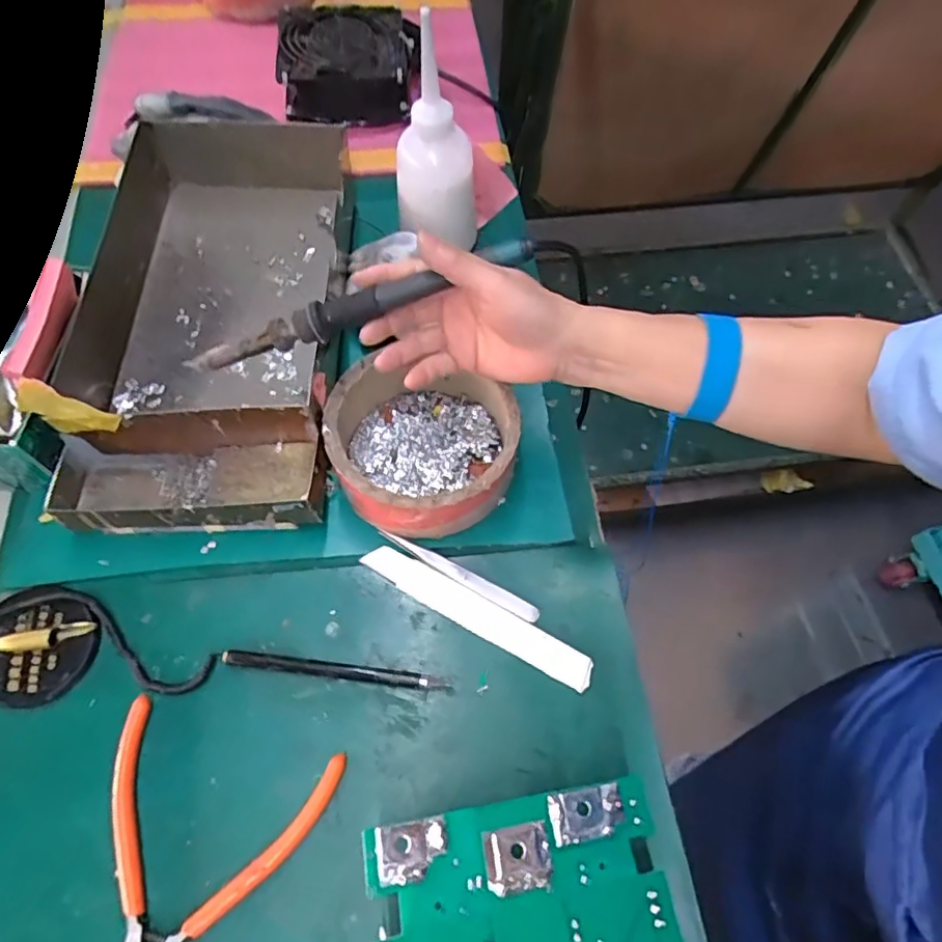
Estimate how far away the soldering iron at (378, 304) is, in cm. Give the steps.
Opposite edges: (203, 368), (521, 240)
Real size across the line of sight: about 19.4 cm
Apparent size = sqrt((521 - 203)^2 + (368 - 240)^2) = 343 px
Focal length: about 600 px
Depth = focal length * real size / apparent size = 600 * 19.4 / 343 = 33.9 cm
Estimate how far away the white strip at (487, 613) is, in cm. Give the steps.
Opposite edges: (368, 553), (591, 679)
Real size across the line of sight: about 16.1 cm
Apparent size = sqrt((591 - 368)^2 + (679 - 553)^2) = 256 px
Depth = focal length * real size / apparent size = 600 * 16.1 / 256 = 37.7 cm
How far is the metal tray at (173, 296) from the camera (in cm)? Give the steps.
Opposite edges: (199, 120), (199, 528)
Real size across the line of sight: about 29.8 cm
Apparent size = 528 - 120 = 408 px
Depth = focal length * real size / apparent size = 600 * 29.8 / 408 = 43.8 cm
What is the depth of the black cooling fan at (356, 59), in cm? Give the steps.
Opposite edges: (275, 65), (418, 65)
Real size across the line of sight: about 13.9 cm
Apparent size = 418 - 275 = 143 px
Depth = focal length * real size / apparent size = 600 * 13.9 / 143 = 58.3 cm
